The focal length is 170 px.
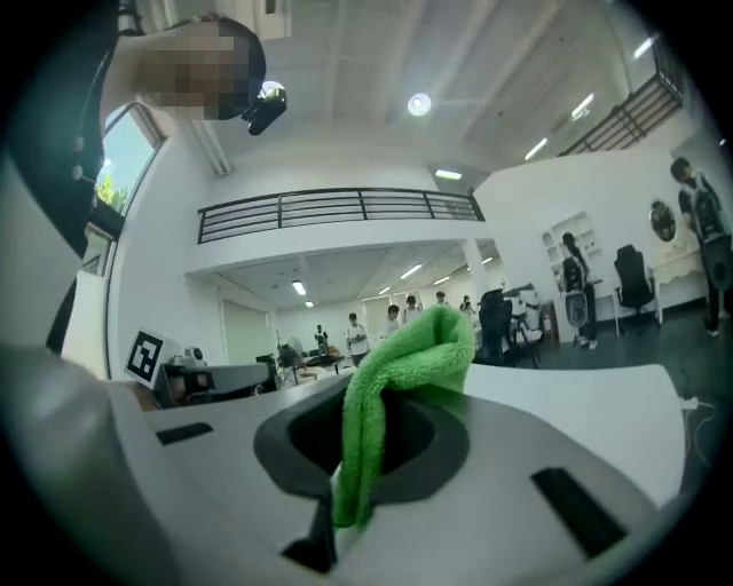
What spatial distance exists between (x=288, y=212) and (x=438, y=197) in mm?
3150

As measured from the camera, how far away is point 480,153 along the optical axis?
13.300ft

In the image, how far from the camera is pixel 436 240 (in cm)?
291.3

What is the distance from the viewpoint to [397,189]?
310.6cm

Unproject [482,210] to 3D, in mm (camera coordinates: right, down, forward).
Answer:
(2722, -1858, 3316)

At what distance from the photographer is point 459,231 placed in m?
3.07

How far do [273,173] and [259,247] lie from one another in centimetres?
181.5

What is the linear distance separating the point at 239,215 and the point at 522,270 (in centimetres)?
527.2

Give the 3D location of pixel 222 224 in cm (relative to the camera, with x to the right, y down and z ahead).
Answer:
(-248.6, -114.8, 240.8)

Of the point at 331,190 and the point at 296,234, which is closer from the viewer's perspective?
the point at 296,234

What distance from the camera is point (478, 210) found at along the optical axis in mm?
3448

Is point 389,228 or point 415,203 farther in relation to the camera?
point 415,203

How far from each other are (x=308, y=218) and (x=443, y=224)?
8.097 ft

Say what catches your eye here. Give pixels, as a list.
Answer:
- cloth (402, 367)

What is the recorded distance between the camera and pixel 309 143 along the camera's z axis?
295.9 centimetres

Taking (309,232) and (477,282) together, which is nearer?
(309,232)

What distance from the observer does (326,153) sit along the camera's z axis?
3.07 meters

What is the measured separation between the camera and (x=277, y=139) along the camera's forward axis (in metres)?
2.78
